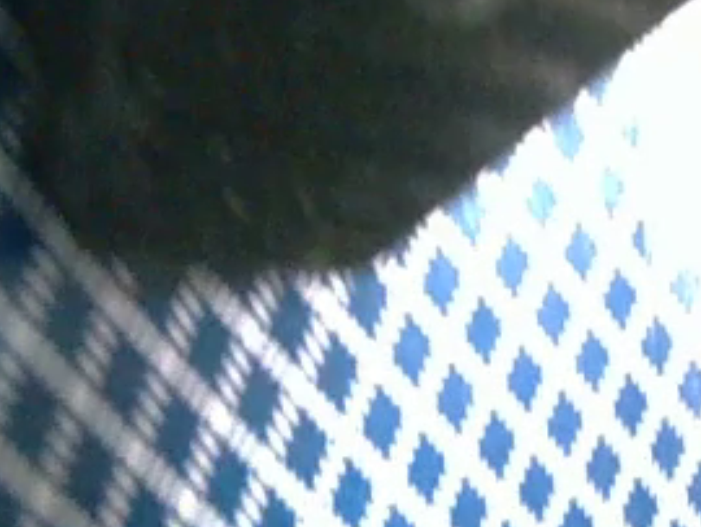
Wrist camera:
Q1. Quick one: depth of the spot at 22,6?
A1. 4 cm

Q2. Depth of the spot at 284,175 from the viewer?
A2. 4 cm

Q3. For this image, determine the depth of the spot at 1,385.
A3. 4 cm

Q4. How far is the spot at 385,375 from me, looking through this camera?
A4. 5 cm

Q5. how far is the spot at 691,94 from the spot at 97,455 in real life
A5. 3 cm

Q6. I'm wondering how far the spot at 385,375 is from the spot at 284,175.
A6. 1 cm

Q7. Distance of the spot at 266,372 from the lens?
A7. 5 cm

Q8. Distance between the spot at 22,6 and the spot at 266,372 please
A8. 2 cm

